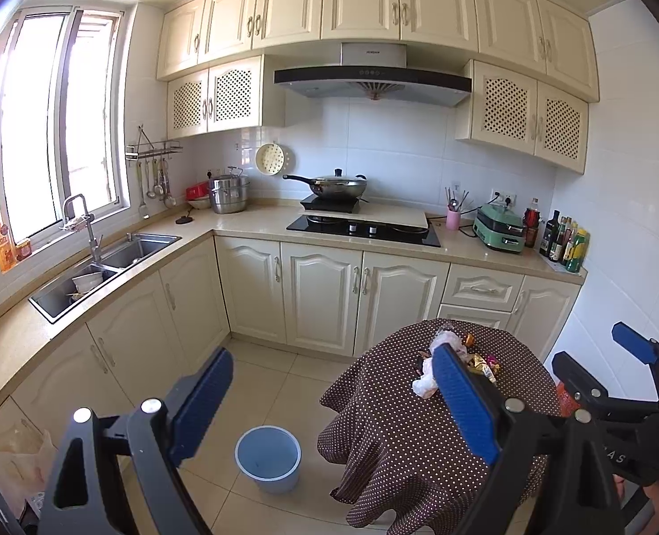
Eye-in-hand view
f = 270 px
> Depth estimate for the sink at [102, 266], please.
[A] 47cm
[B] 96cm
[B] 96cm
> Work out how far the hob at [365, 231] is from the camera's viewpoint.
[A] 130cm
[B] 272cm
[A] 130cm
> what depth is point [272, 242] at
[A] 962cm
[B] 496cm
[C] 132cm
[D] 255cm
[C] 132cm
> Next: depth of point [339, 183] minus depth of point [470, 420].
[A] 565cm
[B] 267cm
[C] 1194cm
[D] 126cm
[D] 126cm
> Which is closer to where the photo was taken from, point [315, 139] or point [504, 316]?
[A] point [315, 139]
[B] point [504, 316]
[B] point [504, 316]
